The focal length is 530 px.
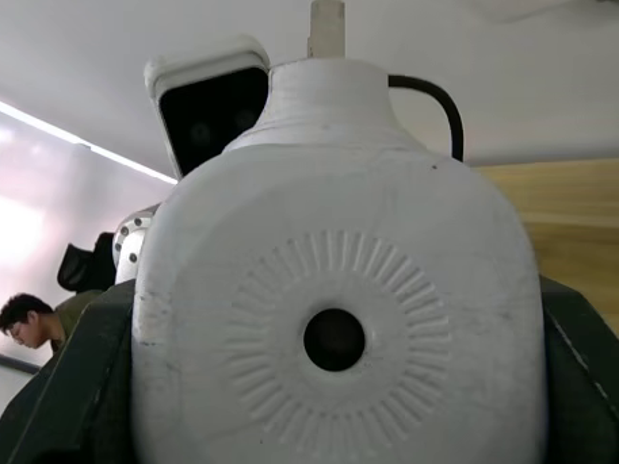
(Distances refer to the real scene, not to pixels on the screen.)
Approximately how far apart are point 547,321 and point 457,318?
1.5 cm

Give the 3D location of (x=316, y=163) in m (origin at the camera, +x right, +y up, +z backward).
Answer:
(0.001, 0.009, -0.073)

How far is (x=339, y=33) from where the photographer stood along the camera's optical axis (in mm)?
114

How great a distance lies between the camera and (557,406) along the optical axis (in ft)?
0.24

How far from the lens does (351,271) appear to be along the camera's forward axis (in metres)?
0.07

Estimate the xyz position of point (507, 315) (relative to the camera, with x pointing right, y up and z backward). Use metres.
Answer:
(0.026, -0.011, -0.072)

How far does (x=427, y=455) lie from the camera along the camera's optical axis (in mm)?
69

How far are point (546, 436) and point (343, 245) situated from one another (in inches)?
1.50

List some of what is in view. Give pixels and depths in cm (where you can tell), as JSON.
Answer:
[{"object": "mosquito repellent heater", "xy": [335, 348], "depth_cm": 7.4}, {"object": "person", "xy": [31, 321]}]

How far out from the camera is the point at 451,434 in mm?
70

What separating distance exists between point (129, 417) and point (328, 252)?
0.04m

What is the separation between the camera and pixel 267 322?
0.230ft

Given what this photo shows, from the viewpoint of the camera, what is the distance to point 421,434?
0.230ft

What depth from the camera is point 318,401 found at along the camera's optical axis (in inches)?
2.76
